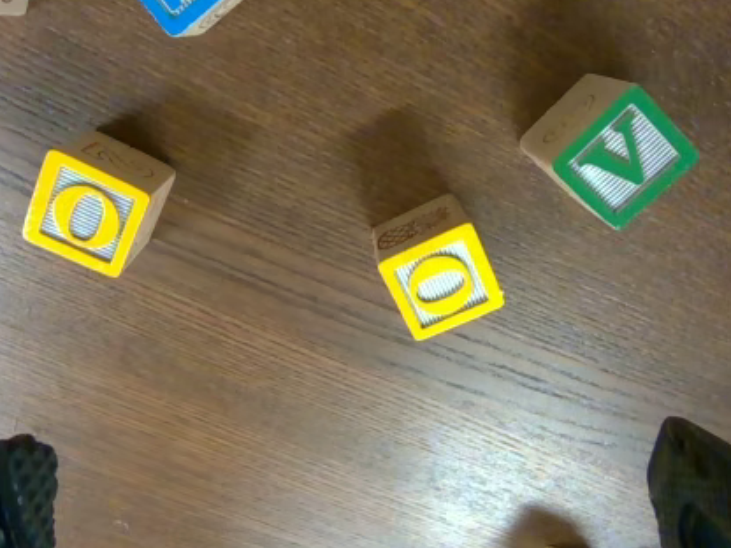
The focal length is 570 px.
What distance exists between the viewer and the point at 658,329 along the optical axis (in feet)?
0.713

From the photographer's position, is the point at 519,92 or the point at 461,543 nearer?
the point at 519,92

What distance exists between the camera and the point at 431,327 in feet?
0.586

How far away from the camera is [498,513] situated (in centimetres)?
25.3

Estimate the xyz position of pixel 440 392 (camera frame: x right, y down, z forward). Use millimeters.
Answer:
(29, 46, 226)

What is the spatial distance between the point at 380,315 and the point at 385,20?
0.100 meters

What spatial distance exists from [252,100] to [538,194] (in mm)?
99

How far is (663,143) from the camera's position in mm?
157

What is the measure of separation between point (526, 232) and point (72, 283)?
0.533 feet

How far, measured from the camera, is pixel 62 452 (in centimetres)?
23.2

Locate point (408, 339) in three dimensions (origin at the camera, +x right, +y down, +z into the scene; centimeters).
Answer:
(1.6, 2.5, 21.6)

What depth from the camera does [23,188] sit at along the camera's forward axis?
186mm

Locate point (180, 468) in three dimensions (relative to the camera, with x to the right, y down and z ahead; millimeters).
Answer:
(-78, 82, 237)

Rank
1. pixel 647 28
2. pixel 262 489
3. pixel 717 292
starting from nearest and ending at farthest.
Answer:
pixel 647 28
pixel 717 292
pixel 262 489

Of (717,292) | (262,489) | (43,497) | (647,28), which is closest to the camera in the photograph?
(43,497)

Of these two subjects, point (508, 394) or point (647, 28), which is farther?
point (508, 394)

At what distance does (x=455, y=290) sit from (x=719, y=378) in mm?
127

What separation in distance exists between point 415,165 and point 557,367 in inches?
3.85

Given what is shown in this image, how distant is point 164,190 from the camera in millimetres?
178

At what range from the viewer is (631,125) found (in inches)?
6.11

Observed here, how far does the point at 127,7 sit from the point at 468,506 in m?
0.231

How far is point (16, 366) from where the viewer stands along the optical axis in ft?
0.703

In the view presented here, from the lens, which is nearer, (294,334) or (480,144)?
(480,144)
